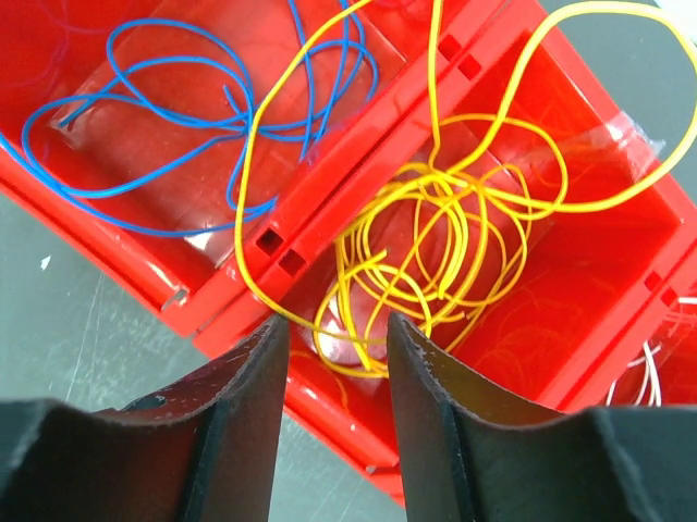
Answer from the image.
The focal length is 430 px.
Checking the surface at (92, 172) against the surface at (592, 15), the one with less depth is the surface at (92, 172).
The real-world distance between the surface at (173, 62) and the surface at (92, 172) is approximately 6 cm.
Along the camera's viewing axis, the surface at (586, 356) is 16 cm out.
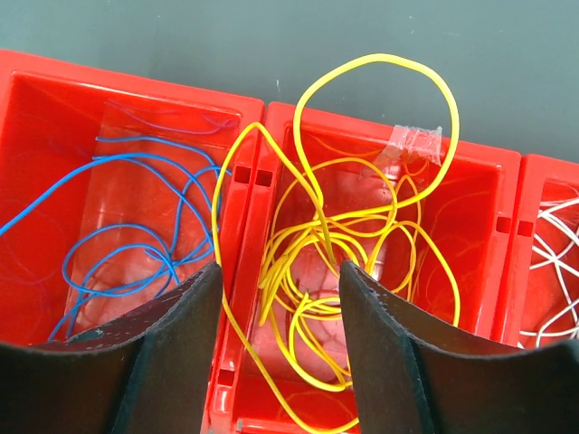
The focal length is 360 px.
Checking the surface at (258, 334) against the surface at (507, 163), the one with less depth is the surface at (507, 163).
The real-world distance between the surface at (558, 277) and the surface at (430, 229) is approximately 10 cm.
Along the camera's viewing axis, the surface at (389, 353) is 8 cm out.
